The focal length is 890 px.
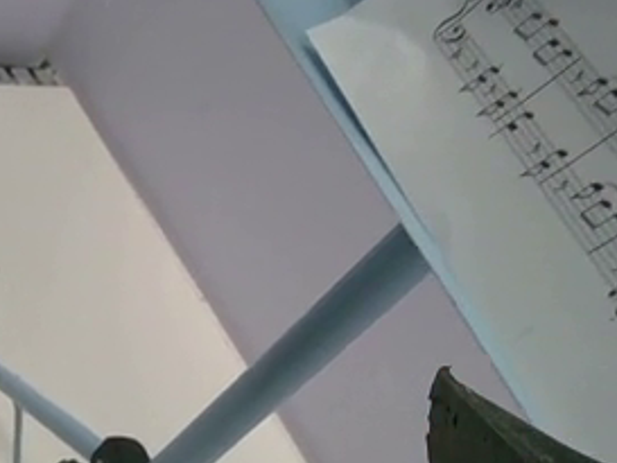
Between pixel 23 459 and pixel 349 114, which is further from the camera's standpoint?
pixel 23 459

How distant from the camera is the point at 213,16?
83.7 cm

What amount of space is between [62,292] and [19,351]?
84 millimetres

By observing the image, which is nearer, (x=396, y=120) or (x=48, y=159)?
(x=396, y=120)

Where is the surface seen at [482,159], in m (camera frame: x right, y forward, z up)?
(0.039, 0.206, 0.016)

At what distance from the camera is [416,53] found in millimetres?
223

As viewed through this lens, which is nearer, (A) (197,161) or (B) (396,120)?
(B) (396,120)

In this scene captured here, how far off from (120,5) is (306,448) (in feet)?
1.581

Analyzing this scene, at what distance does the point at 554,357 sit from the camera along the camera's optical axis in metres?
0.185

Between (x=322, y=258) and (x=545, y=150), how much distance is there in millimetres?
589

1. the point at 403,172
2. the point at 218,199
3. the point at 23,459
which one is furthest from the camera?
the point at 218,199

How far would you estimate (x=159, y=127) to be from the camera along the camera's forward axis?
894 millimetres

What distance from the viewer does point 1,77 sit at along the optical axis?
3.034ft

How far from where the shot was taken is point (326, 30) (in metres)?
0.233

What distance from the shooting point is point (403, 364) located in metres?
0.747

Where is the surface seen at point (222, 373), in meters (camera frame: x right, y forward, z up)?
(-0.080, 0.812, -0.132)

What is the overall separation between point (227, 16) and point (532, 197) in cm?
66.9

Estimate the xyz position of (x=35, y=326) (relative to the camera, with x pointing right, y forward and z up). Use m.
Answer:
(-0.226, 0.711, -0.078)

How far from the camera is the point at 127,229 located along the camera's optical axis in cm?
86.1

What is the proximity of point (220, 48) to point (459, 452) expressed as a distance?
2.431 ft

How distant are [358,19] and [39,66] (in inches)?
32.44

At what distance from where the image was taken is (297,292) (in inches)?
31.71

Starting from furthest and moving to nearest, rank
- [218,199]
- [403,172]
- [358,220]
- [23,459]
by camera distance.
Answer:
1. [218,199]
2. [358,220]
3. [23,459]
4. [403,172]
